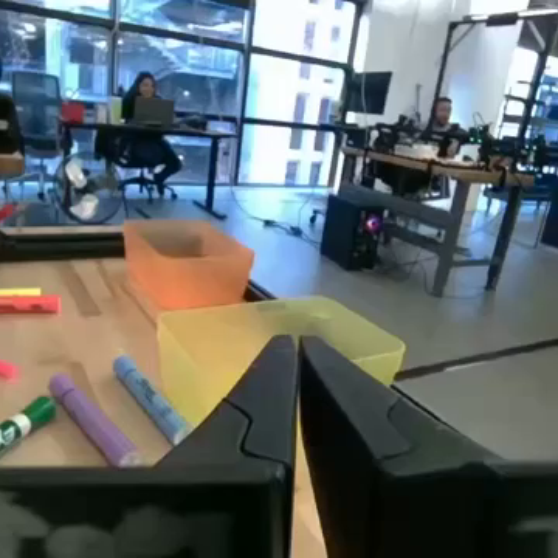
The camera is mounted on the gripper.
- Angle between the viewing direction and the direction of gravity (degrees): 70°
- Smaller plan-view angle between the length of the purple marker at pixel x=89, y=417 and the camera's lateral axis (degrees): 43°
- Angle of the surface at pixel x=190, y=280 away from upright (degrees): 5°
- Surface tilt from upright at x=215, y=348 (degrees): 5°
